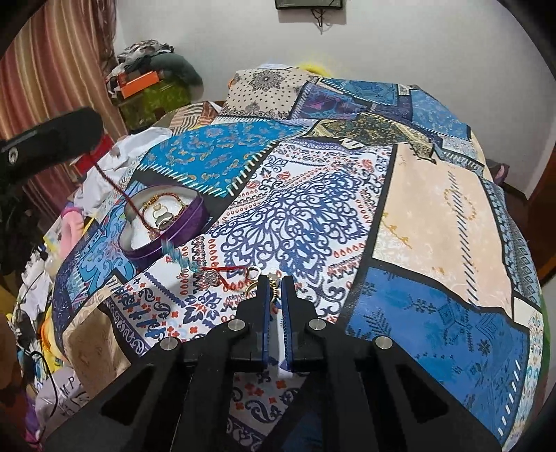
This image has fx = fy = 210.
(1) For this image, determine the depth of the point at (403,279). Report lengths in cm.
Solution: 11.8
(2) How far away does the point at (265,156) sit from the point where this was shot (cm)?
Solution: 27.7
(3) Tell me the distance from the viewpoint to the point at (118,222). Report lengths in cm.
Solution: 23.9
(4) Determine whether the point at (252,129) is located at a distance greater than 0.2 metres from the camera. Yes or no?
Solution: yes
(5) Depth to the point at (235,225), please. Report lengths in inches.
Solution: 6.5
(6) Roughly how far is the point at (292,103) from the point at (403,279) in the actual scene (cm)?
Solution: 54.2
